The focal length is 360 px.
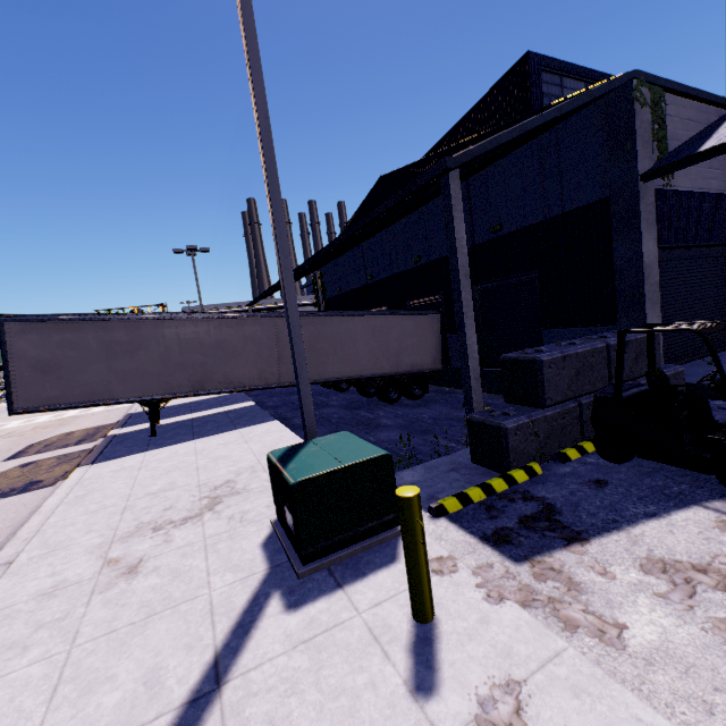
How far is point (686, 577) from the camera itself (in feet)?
11.5

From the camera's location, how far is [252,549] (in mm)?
4734

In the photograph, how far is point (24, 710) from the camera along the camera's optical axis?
115 inches

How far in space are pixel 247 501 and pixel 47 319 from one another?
30.3 ft

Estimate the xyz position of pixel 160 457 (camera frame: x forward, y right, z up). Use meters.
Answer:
(9.46, -5.28, -2.47)

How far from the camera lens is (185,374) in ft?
40.1

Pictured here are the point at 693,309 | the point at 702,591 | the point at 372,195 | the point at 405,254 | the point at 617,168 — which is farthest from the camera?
the point at 372,195

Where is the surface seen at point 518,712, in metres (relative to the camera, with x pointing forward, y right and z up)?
(2.42, 1.04, -2.33)

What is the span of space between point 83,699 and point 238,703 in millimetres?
1358

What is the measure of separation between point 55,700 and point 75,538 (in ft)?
11.1

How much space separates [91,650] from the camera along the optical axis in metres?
3.43

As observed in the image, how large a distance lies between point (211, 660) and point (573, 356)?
6.99 metres

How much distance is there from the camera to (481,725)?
238 cm

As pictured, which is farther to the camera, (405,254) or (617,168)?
(405,254)

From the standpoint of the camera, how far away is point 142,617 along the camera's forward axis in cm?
377

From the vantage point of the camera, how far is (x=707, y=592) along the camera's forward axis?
131 inches

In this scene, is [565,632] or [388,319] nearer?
[565,632]

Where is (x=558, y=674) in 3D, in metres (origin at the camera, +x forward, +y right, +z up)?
(2.63, 1.42, -2.26)

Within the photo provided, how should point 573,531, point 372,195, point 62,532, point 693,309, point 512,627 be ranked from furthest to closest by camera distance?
point 372,195
point 693,309
point 62,532
point 573,531
point 512,627

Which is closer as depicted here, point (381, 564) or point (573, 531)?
point (381, 564)

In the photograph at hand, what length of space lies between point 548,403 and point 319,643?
17.5 ft

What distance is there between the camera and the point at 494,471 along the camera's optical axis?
657 cm

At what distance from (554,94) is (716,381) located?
12069mm
